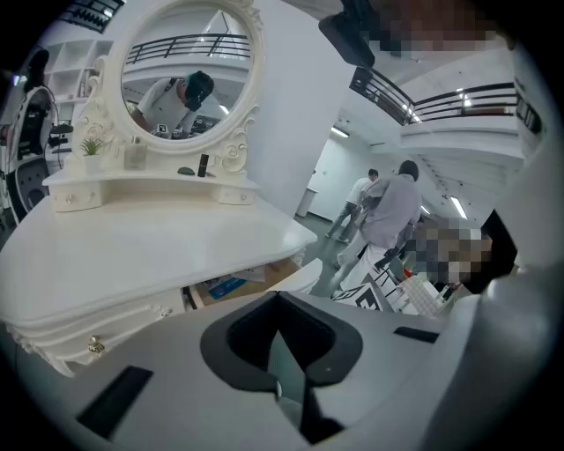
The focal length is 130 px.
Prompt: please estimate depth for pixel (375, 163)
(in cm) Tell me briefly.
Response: About 308.2 cm from the camera.

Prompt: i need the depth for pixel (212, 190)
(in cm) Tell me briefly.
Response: Depth: 44.8 cm.

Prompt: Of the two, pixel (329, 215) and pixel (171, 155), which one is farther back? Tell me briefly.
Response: The farther one is pixel (329, 215).

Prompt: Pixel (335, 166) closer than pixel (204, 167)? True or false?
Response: false

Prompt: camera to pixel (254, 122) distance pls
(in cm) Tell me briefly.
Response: Roughly 48.0 cm from the viewpoint.

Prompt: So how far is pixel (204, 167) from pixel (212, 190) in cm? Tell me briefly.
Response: roughly 9.4 cm

